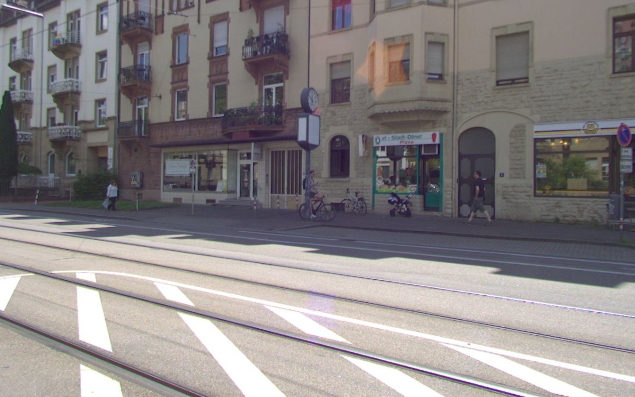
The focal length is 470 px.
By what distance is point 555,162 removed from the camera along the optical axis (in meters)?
22.2

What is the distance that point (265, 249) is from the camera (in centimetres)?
1114

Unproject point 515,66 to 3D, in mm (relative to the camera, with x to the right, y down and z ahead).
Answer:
(7589, -4934, 18193)

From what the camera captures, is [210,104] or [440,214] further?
[210,104]

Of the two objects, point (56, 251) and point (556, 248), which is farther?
point (556, 248)

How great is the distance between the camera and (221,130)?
1054 inches

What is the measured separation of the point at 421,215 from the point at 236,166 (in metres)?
11.7

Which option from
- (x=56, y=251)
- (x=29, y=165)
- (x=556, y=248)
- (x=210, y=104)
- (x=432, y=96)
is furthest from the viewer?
(x=29, y=165)

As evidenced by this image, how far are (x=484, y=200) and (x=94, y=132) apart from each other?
28.1 meters

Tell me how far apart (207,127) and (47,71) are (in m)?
20.7

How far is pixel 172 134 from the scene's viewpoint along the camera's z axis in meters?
29.1

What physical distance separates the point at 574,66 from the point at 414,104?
5.69 meters

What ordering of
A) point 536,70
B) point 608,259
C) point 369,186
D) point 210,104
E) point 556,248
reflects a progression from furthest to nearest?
point 210,104 > point 369,186 > point 536,70 > point 556,248 > point 608,259

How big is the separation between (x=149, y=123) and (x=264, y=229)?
1695cm

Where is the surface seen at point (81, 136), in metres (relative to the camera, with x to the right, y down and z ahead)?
(-17.80, -4.52, 34.50)

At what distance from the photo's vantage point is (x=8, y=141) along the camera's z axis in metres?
31.3

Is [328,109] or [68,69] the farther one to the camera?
[68,69]

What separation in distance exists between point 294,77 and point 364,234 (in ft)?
35.3

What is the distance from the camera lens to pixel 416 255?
11.1 m

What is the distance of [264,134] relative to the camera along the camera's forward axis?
24935 mm

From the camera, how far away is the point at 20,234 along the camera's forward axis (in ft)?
42.3

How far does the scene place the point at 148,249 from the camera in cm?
1030

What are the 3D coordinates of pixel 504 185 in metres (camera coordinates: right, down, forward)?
(7.12, -0.49, 18.28)
